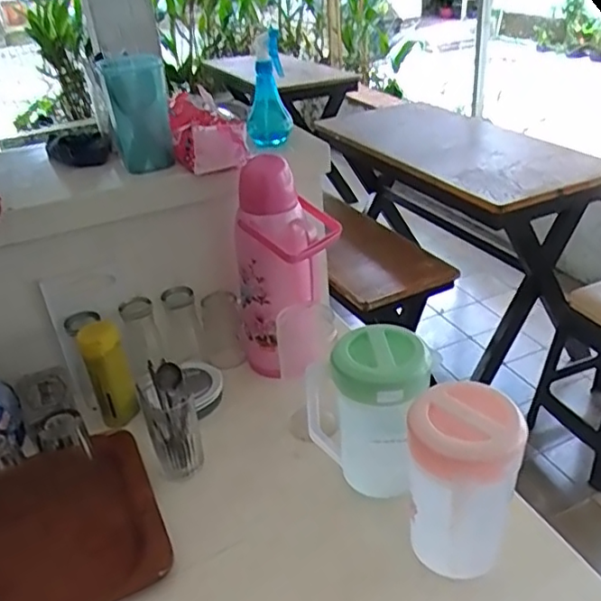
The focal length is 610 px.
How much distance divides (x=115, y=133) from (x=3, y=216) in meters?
0.266

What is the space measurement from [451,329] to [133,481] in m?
1.887

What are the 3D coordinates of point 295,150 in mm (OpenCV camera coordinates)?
(-9, -265, 1074)

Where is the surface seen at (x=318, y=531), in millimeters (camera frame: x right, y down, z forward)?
(24, 309, 818)

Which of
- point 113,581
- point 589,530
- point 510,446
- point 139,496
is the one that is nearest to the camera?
point 510,446

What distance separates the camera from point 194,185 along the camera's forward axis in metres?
0.995

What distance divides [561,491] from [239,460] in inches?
47.99

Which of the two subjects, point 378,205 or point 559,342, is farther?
point 378,205

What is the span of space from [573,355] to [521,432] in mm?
1590

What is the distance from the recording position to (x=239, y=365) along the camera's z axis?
115.6 cm

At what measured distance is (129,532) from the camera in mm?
813

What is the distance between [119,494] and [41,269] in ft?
1.161

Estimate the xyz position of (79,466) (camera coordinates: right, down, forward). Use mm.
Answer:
(-339, 256, 944)

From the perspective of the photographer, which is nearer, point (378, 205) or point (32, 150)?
point (32, 150)

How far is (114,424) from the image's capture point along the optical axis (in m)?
1.002

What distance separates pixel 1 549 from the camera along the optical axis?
0.804 metres

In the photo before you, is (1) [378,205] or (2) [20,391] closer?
(2) [20,391]

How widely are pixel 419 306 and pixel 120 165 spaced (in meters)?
1.162

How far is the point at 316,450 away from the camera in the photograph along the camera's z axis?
955mm

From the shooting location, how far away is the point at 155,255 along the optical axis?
1041 millimetres

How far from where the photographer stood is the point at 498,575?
0.720 meters

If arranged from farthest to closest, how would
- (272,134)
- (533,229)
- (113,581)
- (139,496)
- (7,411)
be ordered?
(533,229) > (272,134) > (7,411) > (139,496) > (113,581)

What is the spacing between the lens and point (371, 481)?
855mm
